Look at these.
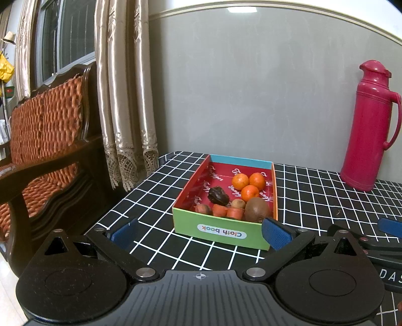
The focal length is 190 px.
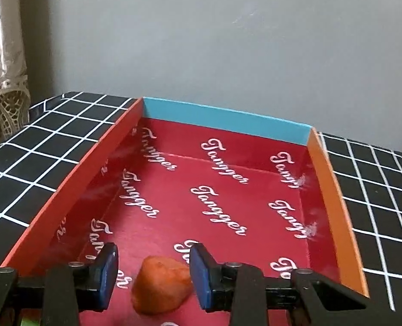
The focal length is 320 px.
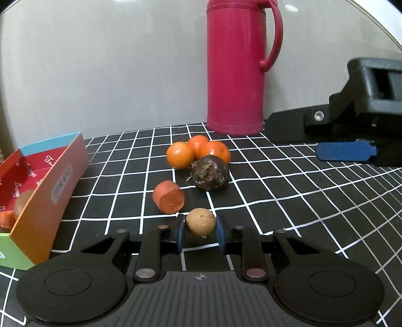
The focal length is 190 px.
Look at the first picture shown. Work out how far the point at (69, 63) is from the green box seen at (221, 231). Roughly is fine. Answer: around 63 in
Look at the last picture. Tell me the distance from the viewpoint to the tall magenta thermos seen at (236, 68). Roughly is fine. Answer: around 12 in
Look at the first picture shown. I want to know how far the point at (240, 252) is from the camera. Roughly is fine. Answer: around 11 in
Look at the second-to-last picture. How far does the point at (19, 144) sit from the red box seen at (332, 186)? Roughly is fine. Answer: around 12 in
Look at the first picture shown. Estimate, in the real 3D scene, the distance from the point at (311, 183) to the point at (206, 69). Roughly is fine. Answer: around 19 in
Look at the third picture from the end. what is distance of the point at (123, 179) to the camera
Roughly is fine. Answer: around 26 in
